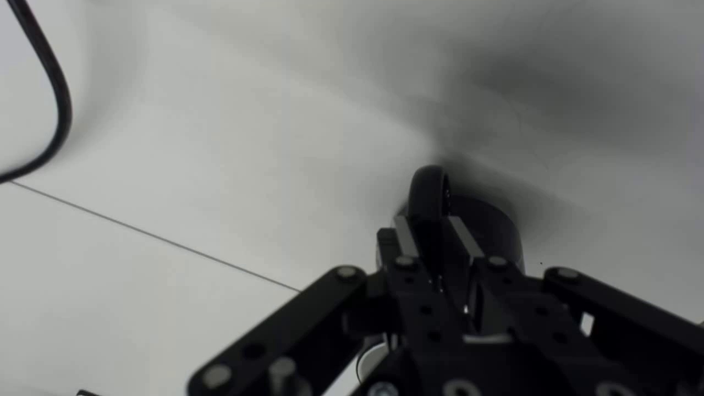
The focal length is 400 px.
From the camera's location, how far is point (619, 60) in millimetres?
201

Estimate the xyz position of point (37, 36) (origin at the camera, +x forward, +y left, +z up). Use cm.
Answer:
(18.1, 14.2, 7.4)

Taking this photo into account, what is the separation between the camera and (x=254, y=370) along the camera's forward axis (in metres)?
0.085

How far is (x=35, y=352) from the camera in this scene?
421mm

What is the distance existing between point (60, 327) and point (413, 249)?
16.03 inches

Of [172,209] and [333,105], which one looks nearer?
[333,105]

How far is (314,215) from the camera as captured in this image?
10.84 inches

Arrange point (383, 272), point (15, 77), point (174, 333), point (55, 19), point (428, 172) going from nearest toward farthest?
point (383, 272) < point (428, 172) < point (55, 19) < point (15, 77) < point (174, 333)

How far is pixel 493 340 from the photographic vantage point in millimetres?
100

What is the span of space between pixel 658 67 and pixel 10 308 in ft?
1.756

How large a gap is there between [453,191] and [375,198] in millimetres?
49

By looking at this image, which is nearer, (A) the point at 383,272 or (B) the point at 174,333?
(A) the point at 383,272

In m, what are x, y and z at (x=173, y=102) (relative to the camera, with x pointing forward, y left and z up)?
(0.242, 0.108, 0.059)

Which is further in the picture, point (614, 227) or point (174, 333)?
point (174, 333)

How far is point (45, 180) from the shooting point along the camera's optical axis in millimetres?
287

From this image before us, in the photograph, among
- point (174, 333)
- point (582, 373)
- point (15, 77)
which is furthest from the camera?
point (174, 333)

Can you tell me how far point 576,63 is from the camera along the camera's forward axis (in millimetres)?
204

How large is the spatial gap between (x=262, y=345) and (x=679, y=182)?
0.833 ft

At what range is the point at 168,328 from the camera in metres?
0.370

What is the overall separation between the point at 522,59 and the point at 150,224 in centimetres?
26.9

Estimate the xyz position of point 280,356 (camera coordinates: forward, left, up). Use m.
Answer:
(0.089, 0.016, -0.034)

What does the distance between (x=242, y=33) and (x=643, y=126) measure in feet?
0.723

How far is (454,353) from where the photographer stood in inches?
3.28
